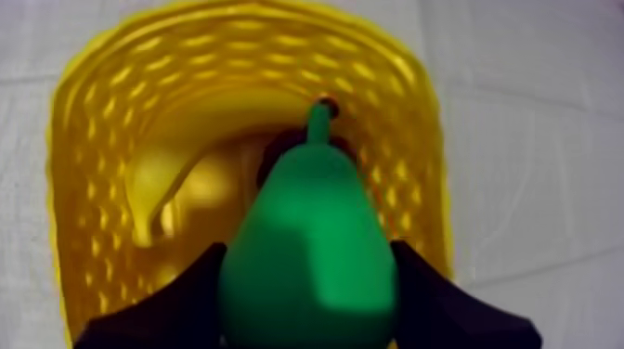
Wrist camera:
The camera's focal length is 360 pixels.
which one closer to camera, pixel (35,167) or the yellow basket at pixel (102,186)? the yellow basket at pixel (102,186)
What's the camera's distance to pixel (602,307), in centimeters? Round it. 33 centimeters
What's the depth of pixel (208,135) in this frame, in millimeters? 198 millimeters
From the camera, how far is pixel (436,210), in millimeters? 175 millimeters
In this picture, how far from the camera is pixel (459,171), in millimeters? 280 millimeters
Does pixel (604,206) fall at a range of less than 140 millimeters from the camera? no
